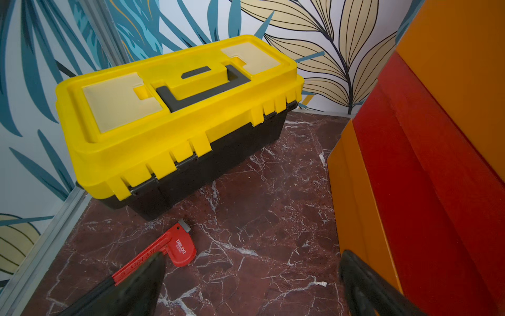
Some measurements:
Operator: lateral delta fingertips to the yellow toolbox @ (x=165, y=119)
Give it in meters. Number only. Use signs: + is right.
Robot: -0.101
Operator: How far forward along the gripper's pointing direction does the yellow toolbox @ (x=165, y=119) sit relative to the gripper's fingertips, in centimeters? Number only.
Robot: 14.2
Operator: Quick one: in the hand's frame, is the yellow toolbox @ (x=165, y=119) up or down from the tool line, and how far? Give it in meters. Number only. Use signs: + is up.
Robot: 0.032
